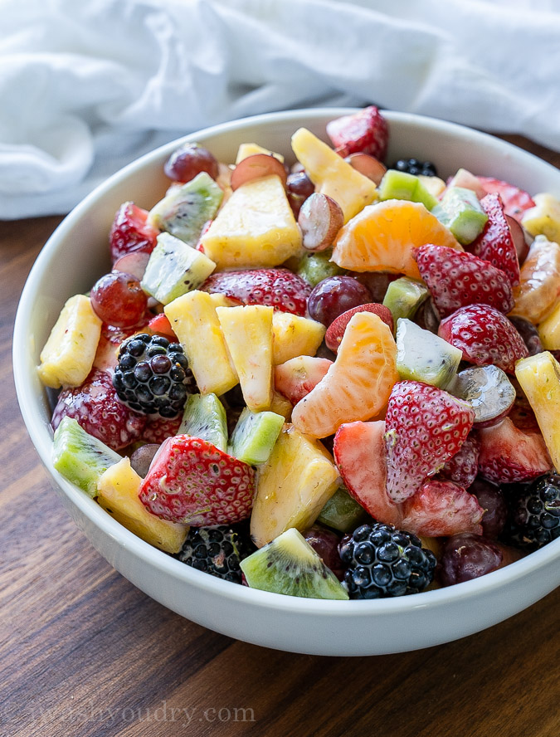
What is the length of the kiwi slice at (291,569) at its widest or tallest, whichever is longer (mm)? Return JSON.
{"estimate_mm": 29}
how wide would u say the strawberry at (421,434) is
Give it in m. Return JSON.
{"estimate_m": 0.022}
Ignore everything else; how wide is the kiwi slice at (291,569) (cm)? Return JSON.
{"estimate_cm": 1.7}
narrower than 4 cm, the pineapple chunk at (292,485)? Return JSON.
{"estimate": true}
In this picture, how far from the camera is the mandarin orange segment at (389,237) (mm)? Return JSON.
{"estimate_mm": 373}
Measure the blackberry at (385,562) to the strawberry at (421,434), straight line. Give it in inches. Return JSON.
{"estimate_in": 1.4}
